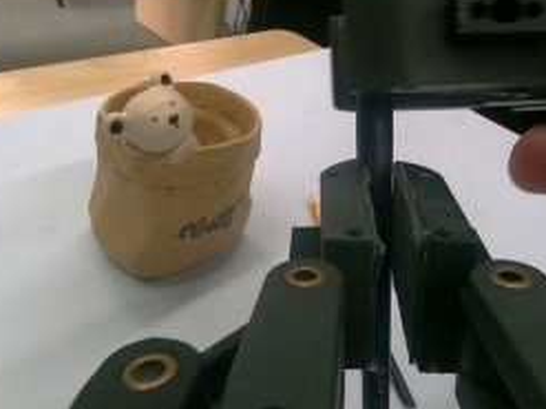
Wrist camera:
What depth would a depth sensor at the camera report for the makeup brush at (376, 142)?
Answer: 9.2 centimeters
which one is more distant the tan pouch-shaped cup at (175, 200) or the spot at (456, 257)
Answer: The tan pouch-shaped cup at (175, 200)
Compute the depth of the spot at (467, 153) in camera coordinates.
Answer: 41.0 centimeters
At what distance from the camera does the spot at (131, 237) appear?
Answer: 23.7 centimeters
Which is the more distant of the spot at (242, 25) and the spot at (98, 215)?
Answer: The spot at (242, 25)
For this image, is the spot at (49, 350) less than 50 centimeters away from the camera?
Answer: Yes
The spot at (16, 14) is how far from the camera?
Answer: 215.8 centimeters
How long would a straight line from the tan pouch-shaped cup at (175, 200) to the makeup brush at (376, 142) be?
Answer: 14.9 centimeters
